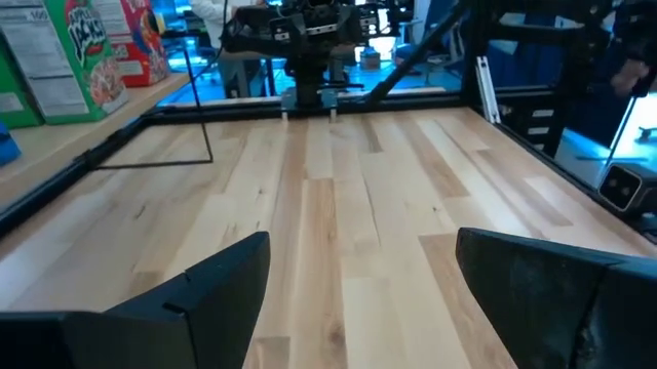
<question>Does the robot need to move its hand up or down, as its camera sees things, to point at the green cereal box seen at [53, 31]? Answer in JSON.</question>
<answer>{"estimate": "up"}</answer>
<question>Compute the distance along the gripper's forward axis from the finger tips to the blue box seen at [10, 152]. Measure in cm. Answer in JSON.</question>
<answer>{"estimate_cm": 11.9}</answer>
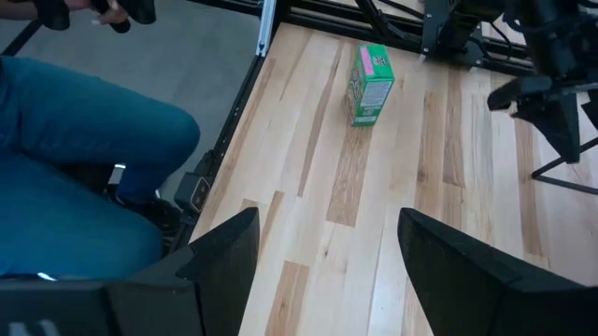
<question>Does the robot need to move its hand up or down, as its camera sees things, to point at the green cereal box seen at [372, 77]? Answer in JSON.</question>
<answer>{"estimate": "up"}</answer>
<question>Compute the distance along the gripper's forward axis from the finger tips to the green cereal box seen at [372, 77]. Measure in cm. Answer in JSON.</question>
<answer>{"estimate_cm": 36.6}</answer>
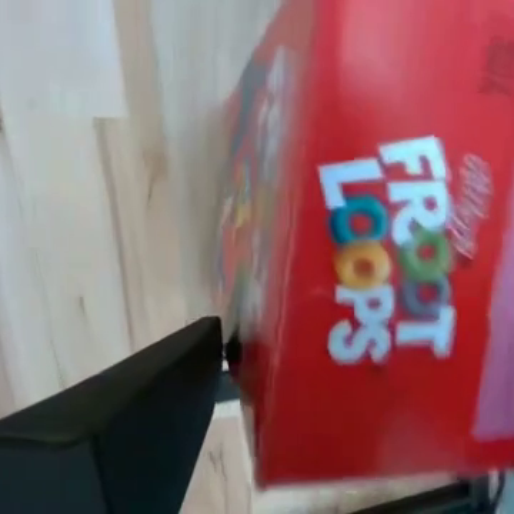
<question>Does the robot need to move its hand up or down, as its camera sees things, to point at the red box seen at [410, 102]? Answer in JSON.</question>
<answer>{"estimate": "up"}</answer>
